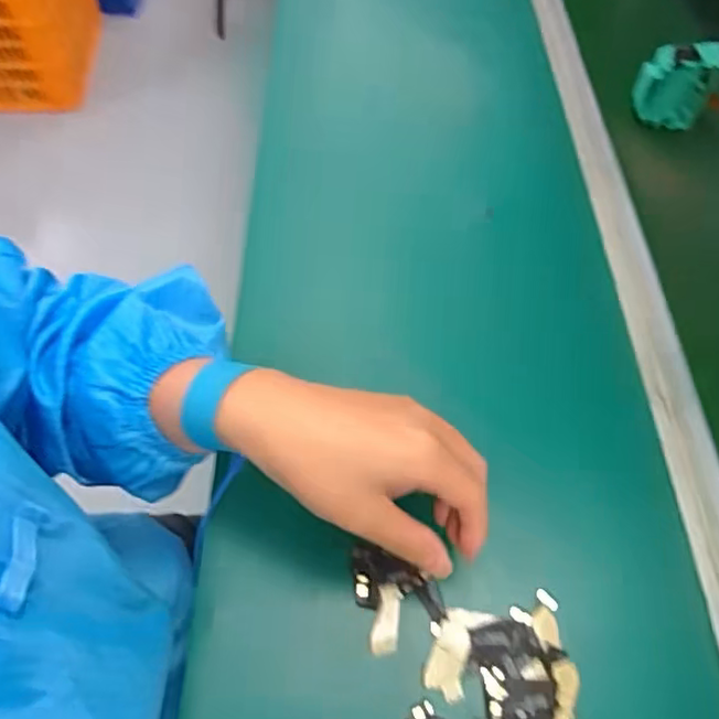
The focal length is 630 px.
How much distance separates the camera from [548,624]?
37.1 centimetres

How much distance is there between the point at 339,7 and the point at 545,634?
1.785 metres

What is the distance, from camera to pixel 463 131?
172.7 cm

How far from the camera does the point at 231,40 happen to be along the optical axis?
1962 millimetres

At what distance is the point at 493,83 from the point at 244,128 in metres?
0.880

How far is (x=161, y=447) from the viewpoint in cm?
35.9

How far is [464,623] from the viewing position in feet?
1.224

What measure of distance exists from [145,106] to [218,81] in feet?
0.865

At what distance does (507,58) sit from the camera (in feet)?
4.909

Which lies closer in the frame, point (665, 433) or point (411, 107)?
point (665, 433)

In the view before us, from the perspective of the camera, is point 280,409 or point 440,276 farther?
point 440,276

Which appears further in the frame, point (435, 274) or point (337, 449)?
point (435, 274)

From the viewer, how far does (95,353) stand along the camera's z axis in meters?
0.342

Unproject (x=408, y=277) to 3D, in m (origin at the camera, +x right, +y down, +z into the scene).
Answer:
(0.158, -0.263, 2.001)

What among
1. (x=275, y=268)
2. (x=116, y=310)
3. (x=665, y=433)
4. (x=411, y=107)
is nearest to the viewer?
(x=116, y=310)

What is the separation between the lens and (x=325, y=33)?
5.897 ft

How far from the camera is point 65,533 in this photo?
0.930 feet

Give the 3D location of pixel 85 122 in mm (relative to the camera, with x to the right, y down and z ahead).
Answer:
(-912, -793, 2135)

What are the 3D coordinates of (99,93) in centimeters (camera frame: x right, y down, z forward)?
(-84.9, -87.6, 208.4)

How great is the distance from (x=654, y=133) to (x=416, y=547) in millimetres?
519

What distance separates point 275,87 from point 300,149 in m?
0.203

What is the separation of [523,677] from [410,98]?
1675 millimetres

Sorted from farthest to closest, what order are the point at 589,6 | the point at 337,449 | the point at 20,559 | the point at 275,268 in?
the point at 275,268 → the point at 589,6 → the point at 337,449 → the point at 20,559
